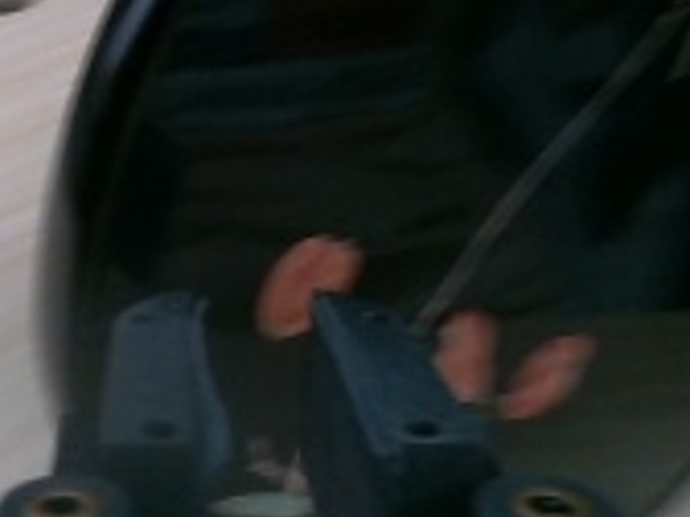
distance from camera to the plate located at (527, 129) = 6.7 inches
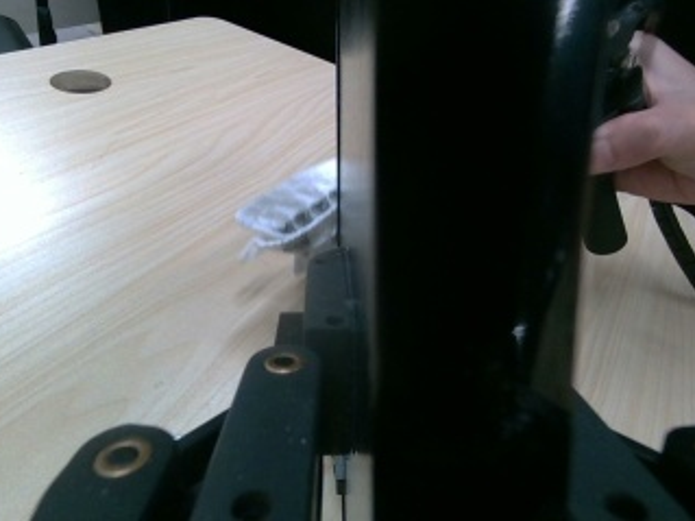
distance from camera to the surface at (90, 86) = 16.0 inches
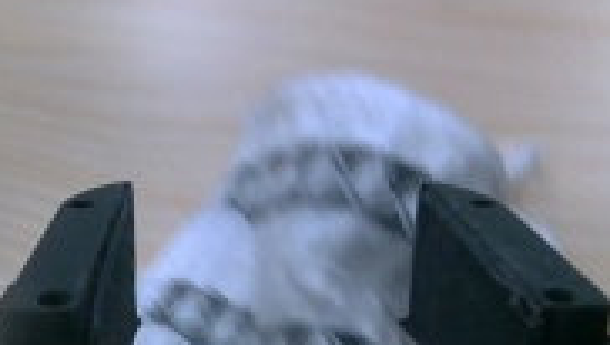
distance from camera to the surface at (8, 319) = 2.7 inches
